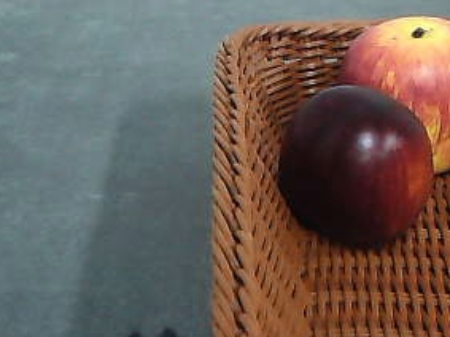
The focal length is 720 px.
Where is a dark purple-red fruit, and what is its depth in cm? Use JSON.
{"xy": [355, 153], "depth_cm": 28.6}
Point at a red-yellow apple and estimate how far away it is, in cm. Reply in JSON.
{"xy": [430, 62], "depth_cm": 32.0}
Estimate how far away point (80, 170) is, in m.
0.395
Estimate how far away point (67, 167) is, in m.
0.398
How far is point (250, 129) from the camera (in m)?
0.317
